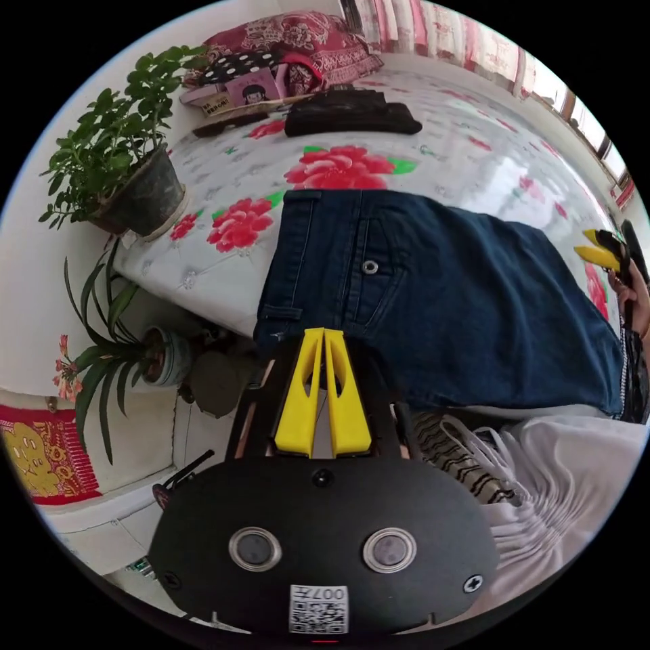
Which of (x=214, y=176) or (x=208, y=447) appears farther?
(x=208, y=447)

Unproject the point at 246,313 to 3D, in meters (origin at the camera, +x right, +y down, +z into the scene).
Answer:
(-0.121, -0.026, 0.273)

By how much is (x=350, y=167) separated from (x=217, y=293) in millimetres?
354

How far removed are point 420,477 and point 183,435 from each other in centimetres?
197.8

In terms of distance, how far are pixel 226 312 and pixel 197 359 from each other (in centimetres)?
72.5

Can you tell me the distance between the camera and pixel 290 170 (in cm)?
32.1

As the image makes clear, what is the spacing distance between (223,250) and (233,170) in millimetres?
284

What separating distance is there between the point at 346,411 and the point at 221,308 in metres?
0.286

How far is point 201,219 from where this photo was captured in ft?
1.087

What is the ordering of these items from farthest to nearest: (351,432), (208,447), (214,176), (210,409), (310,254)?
1. (208,447)
2. (210,409)
3. (214,176)
4. (310,254)
5. (351,432)

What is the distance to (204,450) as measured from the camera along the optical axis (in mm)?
1190

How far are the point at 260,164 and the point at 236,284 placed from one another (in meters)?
0.340

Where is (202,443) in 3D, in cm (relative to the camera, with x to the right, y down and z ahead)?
(-103.0, 92.7, 120.3)

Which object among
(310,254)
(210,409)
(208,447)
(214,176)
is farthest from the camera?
(208,447)

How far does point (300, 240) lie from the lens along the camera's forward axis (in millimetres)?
240

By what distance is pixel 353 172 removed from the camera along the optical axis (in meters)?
0.297

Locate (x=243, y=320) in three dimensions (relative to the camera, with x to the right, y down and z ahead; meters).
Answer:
(-0.129, -0.016, 0.278)

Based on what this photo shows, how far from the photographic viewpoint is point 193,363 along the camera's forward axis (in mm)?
808

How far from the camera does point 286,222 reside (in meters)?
0.246

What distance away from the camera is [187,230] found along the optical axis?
0.329 m

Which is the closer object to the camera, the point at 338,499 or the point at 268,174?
the point at 338,499

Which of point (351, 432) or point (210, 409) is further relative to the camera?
point (210, 409)

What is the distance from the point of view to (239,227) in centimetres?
30.3
